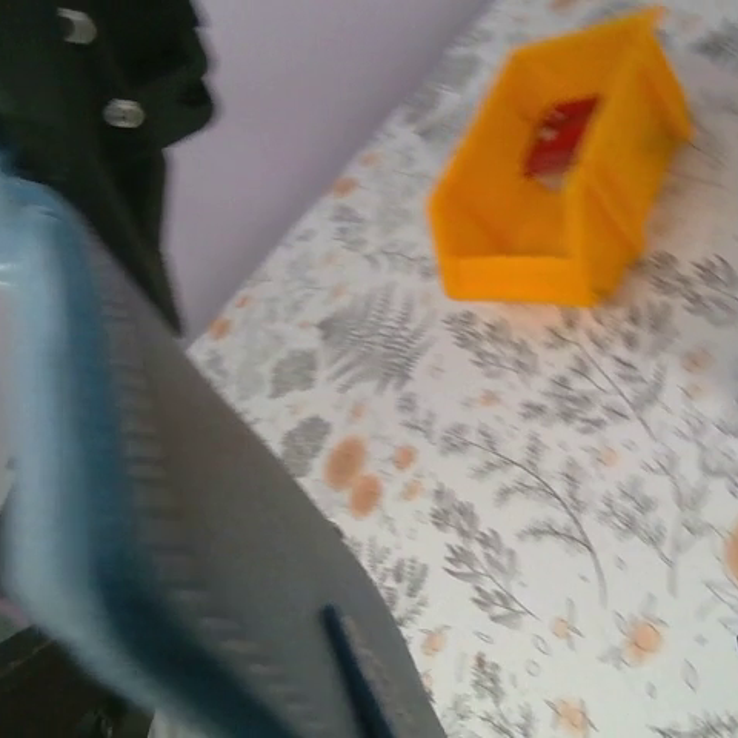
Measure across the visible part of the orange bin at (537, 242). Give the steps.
Physical size ≈ 13.3 cm
Opposite edges: (480, 111), (650, 206)
Size in the image = sqrt((650 - 480)^2 + (206 - 111)^2) = 195 px
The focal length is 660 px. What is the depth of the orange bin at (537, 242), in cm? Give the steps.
Depth = focal length * physical size / size in the image = 660 * 13.3 / 195 = 45.0 cm
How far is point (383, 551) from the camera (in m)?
0.41
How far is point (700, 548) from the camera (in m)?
0.29
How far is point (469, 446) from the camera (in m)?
0.41
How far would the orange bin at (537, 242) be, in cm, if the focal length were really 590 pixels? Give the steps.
Depth = focal length * physical size / size in the image = 590 * 13.3 / 195 = 40.2 cm
